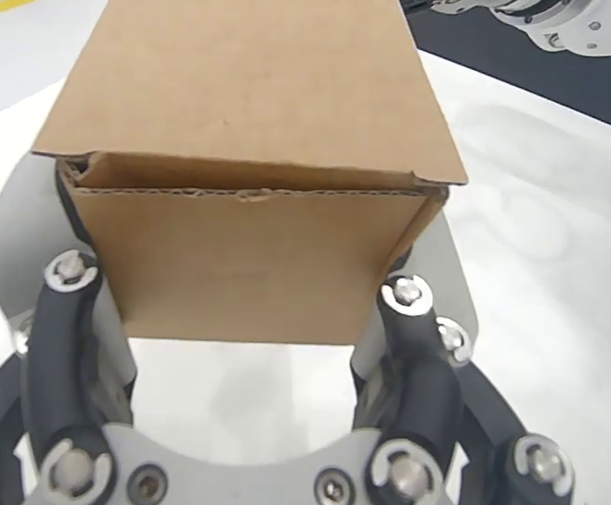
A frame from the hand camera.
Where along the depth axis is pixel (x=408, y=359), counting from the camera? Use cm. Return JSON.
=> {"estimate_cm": 8.6}
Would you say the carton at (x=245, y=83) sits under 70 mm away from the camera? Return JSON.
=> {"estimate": false}
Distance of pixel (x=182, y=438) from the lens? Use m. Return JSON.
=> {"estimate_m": 0.231}
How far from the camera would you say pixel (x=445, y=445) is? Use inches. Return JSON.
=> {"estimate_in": 2.9}
